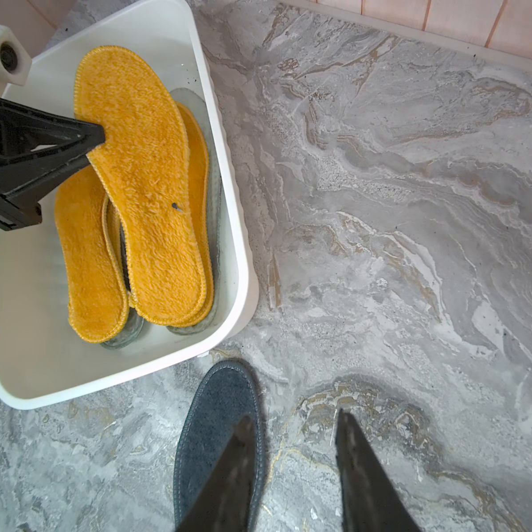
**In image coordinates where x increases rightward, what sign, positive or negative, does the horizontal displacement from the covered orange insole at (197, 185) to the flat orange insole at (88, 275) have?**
Negative

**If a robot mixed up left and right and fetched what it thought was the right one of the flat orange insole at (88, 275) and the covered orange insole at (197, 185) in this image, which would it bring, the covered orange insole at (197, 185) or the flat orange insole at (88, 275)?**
The flat orange insole

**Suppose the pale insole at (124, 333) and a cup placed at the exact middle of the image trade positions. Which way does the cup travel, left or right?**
Left

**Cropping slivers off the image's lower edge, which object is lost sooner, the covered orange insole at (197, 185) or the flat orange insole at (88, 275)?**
The flat orange insole

